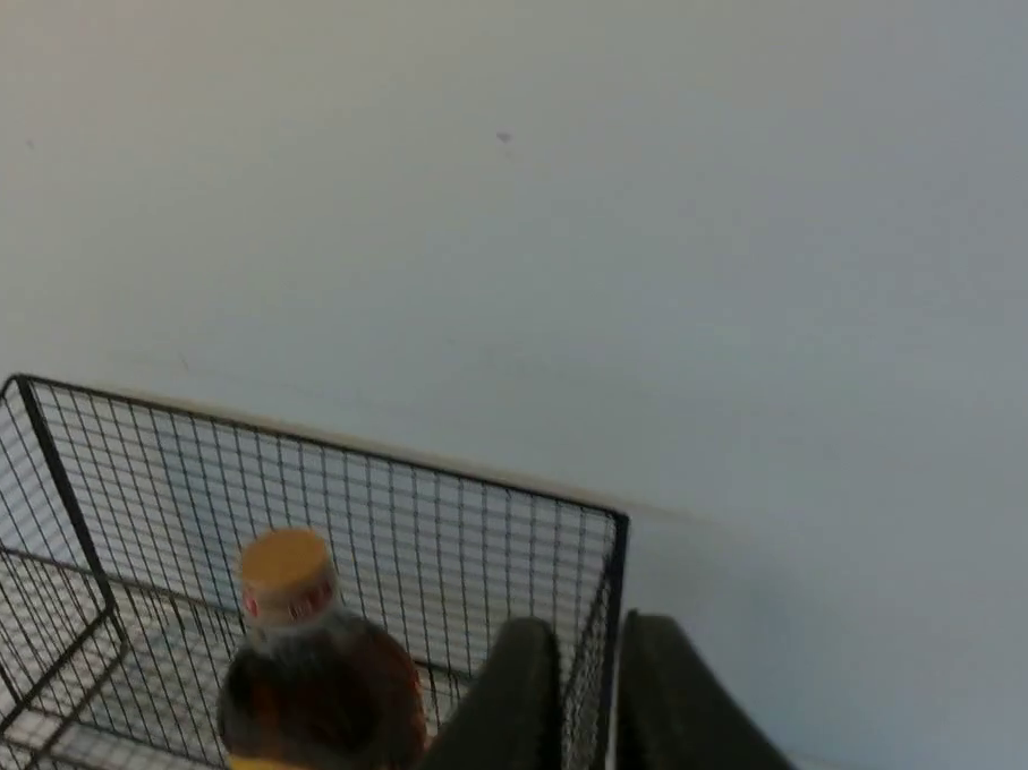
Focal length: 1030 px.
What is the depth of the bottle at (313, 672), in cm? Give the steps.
True size ~ 8.0 cm
Endpoints: (226, 672), (418, 672)
Apparent size = 418 - 226 = 192 px
Distance = focal length * true size / apparent size = 1030 * 8.0 / 192 = 42.9 cm
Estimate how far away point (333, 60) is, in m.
0.43
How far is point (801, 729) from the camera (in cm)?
64.2
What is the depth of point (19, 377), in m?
0.61
